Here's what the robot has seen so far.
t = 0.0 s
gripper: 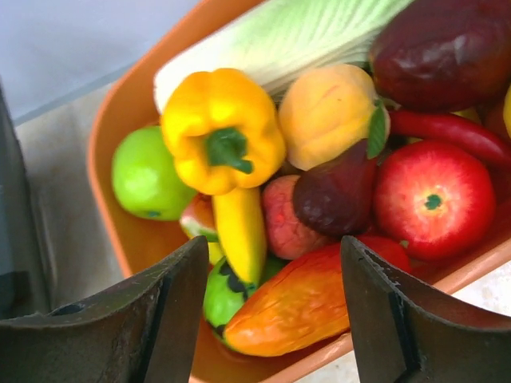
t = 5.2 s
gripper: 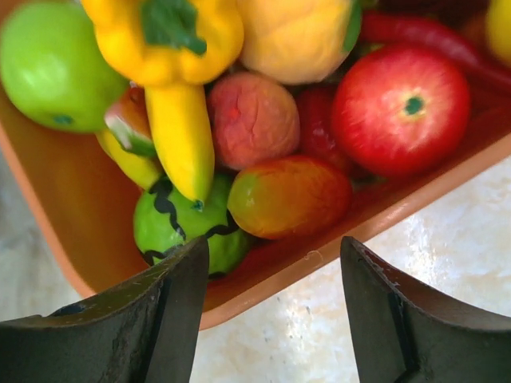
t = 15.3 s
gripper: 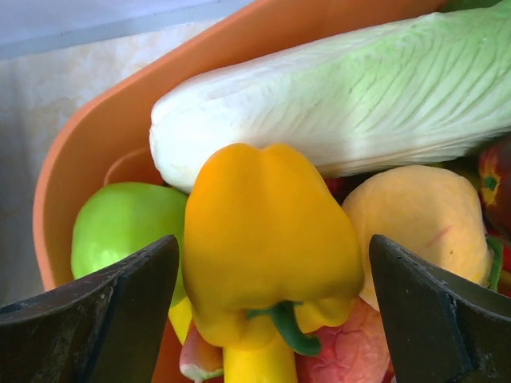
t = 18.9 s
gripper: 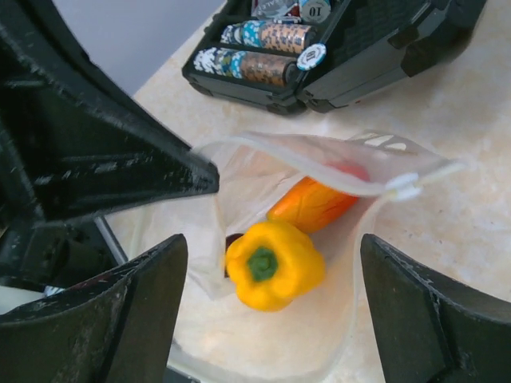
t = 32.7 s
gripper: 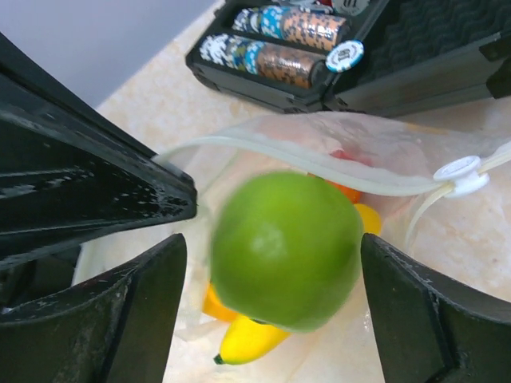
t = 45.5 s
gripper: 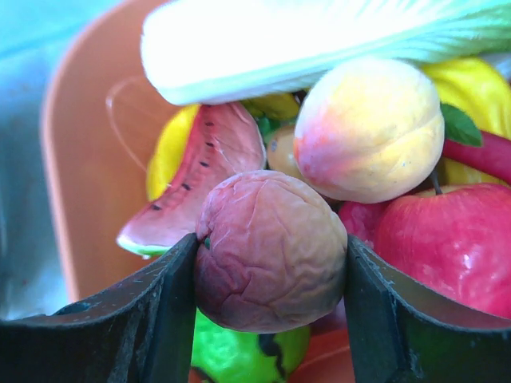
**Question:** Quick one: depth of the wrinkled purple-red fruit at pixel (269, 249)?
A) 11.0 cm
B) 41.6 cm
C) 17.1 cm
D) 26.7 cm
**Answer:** A

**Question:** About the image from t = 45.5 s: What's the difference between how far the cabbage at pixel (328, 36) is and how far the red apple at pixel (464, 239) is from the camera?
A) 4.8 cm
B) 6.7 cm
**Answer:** A

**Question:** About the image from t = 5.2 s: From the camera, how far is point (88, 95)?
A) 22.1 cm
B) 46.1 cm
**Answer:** A

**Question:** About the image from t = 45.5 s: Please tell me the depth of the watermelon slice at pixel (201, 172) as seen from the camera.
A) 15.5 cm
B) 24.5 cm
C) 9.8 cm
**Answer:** B

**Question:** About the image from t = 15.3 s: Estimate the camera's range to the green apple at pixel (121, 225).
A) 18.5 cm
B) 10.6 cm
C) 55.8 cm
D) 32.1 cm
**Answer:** A

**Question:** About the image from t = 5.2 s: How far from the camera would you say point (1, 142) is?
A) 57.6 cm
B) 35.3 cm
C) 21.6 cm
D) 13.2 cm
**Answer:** C

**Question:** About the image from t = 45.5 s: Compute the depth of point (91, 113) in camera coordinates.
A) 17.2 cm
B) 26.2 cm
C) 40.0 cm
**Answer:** B

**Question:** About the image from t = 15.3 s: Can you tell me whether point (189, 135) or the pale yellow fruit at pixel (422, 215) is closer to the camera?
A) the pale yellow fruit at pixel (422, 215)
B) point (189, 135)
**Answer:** A

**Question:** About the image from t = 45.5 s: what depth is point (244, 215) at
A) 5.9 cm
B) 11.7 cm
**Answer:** B

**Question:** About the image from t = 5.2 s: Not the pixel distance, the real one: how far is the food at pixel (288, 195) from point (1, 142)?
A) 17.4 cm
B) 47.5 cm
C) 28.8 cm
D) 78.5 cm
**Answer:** A

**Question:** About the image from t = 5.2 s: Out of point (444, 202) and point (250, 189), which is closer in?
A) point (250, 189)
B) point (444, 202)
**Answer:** A

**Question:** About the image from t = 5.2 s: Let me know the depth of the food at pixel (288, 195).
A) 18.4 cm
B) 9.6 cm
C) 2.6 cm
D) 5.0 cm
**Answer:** A

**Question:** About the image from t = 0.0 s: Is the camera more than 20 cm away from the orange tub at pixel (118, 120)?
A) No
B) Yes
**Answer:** B

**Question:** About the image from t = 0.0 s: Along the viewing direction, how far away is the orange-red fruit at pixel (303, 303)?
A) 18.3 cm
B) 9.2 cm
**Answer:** A

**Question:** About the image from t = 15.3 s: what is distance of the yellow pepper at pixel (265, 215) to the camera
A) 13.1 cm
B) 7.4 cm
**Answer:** A

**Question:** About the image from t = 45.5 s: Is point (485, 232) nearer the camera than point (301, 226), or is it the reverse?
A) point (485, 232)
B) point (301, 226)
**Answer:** B

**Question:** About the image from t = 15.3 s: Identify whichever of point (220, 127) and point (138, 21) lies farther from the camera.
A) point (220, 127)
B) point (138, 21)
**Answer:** B

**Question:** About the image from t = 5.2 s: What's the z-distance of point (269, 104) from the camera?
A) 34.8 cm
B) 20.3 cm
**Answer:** B

